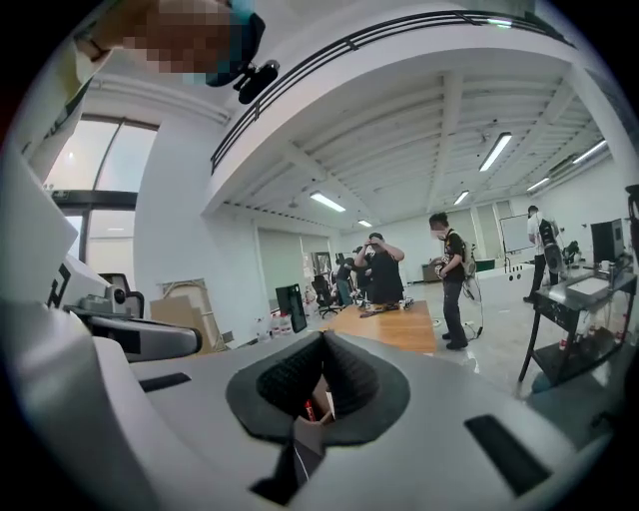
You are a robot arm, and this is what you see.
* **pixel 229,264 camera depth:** 272.6 centimeters
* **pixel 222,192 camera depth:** 194.0 centimeters
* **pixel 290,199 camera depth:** 324.9 centimeters
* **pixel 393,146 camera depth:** 189.1 centimeters
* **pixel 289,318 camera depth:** 349.1 centimeters
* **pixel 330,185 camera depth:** 287.4 centimeters
